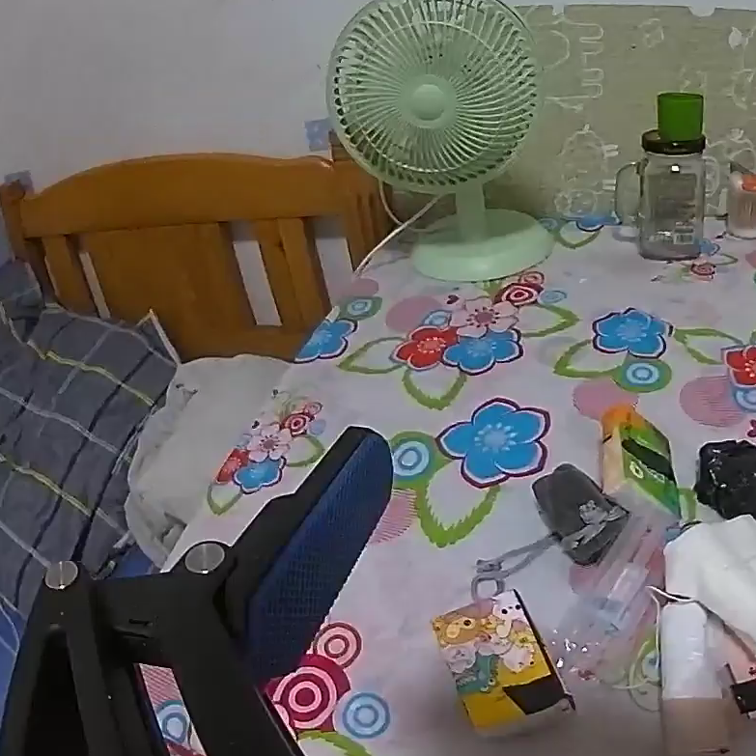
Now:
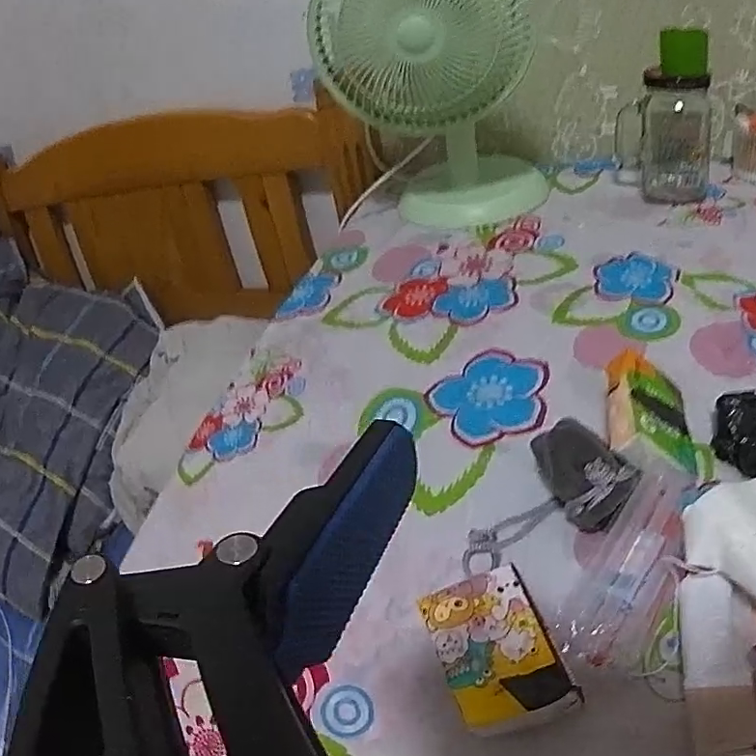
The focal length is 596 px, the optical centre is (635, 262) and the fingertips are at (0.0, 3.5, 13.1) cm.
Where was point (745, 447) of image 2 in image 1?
[724, 492]
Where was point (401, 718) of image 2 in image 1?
[414, 721]
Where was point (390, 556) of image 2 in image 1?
[406, 582]
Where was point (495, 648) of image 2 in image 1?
[499, 661]
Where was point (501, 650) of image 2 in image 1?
[504, 663]
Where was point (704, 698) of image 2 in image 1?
[679, 708]
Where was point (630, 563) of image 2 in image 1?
[618, 591]
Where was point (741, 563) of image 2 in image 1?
[714, 593]
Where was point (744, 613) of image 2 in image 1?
[717, 637]
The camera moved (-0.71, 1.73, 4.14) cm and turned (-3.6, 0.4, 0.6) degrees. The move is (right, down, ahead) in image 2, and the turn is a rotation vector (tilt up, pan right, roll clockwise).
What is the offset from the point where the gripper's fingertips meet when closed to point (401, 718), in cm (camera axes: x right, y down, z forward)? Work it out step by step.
Same point in image 1: (414, 721)
Lens distortion: too large to triangulate
Estimated depth ≈ 19.0 cm
Right of the camera ≈ -10.4 cm
Down from the camera ≈ 20.2 cm
From the fingertips = (right, down, depth) - fingertips = (-10.4, 20.2, 19.0) - (0.0, 3.5, 13.1) = (-10.4, 16.7, 5.9) cm
Would the fingertips close on that exact spot? no
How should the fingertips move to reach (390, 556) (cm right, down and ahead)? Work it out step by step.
Same point in image 1: (406, 582)
Lens distortion: too large to triangulate
Estimated depth ≈ 26.9 cm
Right of the camera ≈ -13.0 cm
Down from the camera ≈ 15.6 cm
From the fingertips = (right, down, depth) - fingertips = (-13.0, 15.6, 26.9) - (0.0, 3.5, 13.1) = (-13.0, 12.1, 13.8) cm
Would the fingertips close on that exact spot? no
